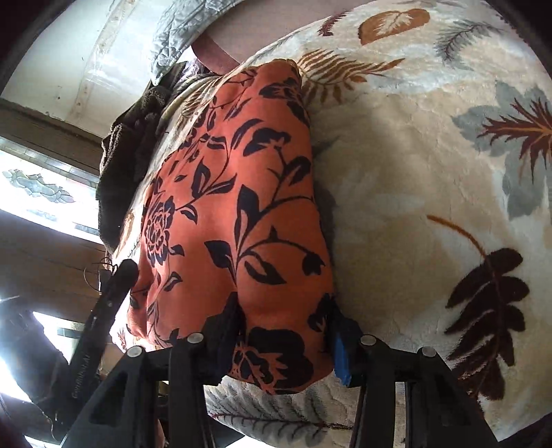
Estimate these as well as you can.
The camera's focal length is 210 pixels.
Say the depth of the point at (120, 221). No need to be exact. about 0.51 m
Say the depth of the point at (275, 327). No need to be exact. about 0.08 m
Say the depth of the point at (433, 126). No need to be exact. about 0.09 m
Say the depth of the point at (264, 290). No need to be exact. about 0.09 m
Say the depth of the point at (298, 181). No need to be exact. about 0.10 m
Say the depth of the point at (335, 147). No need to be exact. about 0.14 m
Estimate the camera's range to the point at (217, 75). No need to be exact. about 0.45 m
